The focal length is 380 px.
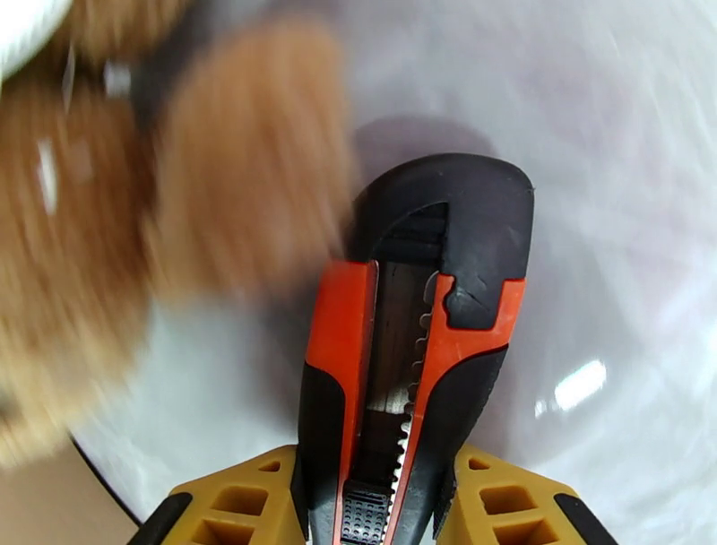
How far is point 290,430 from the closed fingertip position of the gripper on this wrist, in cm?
2.7

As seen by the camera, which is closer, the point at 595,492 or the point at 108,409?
the point at 595,492

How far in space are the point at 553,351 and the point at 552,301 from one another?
0.041 feet

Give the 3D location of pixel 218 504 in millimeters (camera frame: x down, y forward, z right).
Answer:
(46, 60, -31)

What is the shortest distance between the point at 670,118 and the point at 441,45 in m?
0.060

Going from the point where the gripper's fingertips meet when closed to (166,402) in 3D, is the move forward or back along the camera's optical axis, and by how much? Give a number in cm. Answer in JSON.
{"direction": "forward", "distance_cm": 1.9}

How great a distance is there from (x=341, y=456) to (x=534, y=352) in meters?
0.050

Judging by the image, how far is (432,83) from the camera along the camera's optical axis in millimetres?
74

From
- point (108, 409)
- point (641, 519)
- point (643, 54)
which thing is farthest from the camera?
point (108, 409)

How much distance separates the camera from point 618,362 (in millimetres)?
77

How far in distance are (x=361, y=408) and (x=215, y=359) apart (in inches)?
1.91

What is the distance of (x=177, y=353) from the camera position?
4.04 inches

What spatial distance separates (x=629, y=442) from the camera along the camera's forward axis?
8.0 centimetres

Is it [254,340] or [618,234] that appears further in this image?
[254,340]

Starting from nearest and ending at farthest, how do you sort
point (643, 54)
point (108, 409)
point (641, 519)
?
point (643, 54), point (641, 519), point (108, 409)

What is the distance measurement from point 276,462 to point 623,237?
0.095 m

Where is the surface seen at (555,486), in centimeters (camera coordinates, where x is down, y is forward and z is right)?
(4.5, 6.3, 3.9)

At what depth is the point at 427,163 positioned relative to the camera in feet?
0.211

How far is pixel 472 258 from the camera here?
6.4cm

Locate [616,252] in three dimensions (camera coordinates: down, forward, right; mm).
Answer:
(-5, 73, 56)

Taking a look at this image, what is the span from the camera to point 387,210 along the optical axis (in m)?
0.066

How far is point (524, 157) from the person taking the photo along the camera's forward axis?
0.073 meters

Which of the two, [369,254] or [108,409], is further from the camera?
[108,409]

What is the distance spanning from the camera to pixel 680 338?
0.072m

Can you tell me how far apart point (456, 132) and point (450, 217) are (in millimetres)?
23

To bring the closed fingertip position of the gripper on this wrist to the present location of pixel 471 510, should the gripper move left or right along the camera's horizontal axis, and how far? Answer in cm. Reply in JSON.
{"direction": "right", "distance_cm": 1.7}

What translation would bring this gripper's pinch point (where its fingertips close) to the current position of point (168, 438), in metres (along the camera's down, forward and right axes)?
(0.012, 0.024, -0.076)
